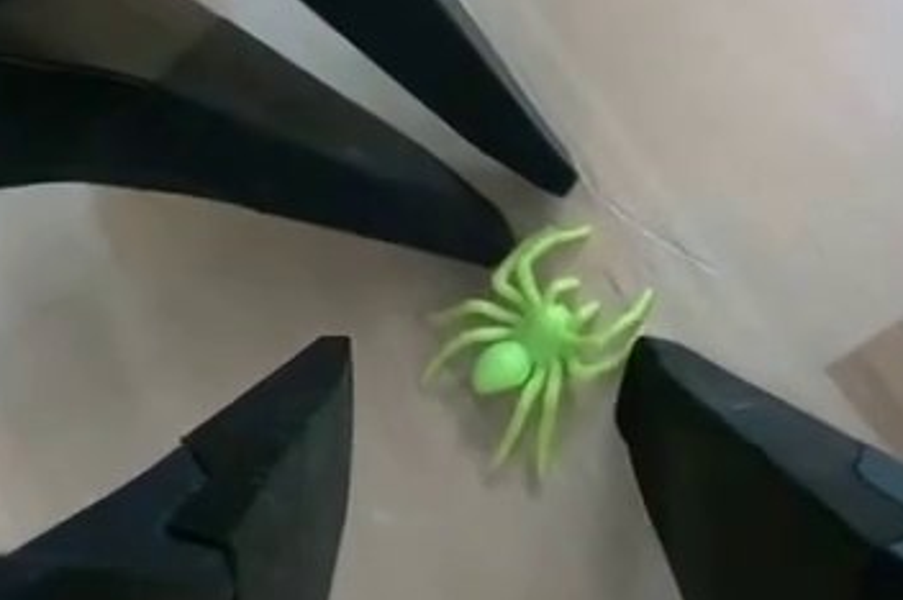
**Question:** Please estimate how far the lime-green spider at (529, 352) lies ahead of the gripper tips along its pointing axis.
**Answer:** 0.5cm

